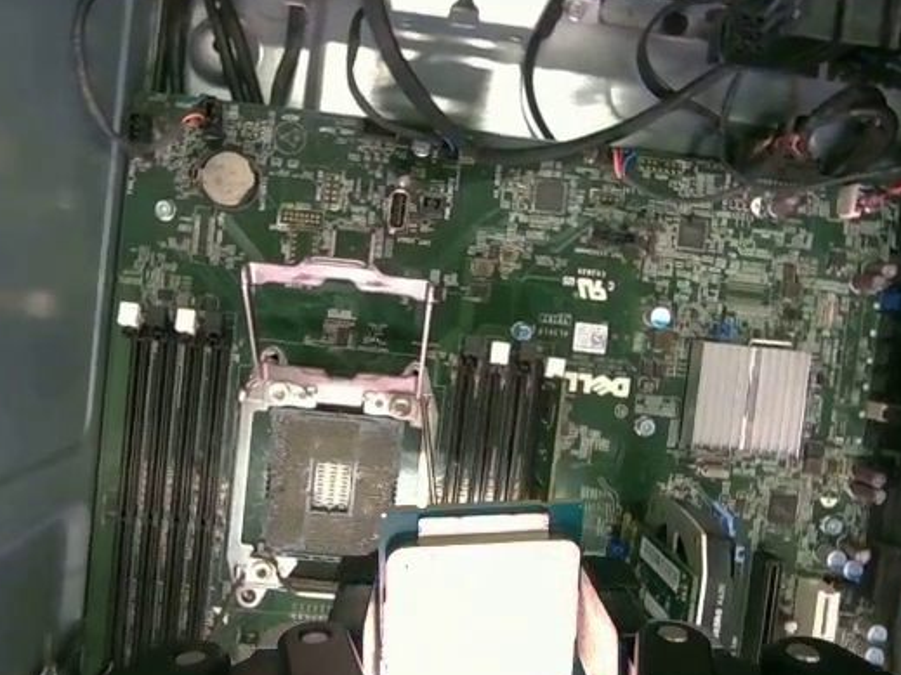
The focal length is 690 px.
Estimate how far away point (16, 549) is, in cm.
22.1
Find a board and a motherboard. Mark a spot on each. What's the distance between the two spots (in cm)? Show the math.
Board: at (554, 257), depth ≈ 27.2 cm
Motherboard: at (368, 320), depth ≈ 26.9 cm
Offset in the image plane ≈ 7.7 cm
Depth offset = 27.2 - 26.9 = 0.3 cm
Straight-line distance = sqrt(offset in the image plane^2 + depth offset^2) = sqrt(7.7^2 + 0.3^2) = 7.7 cm
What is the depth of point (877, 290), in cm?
27.7
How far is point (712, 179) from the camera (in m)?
0.274
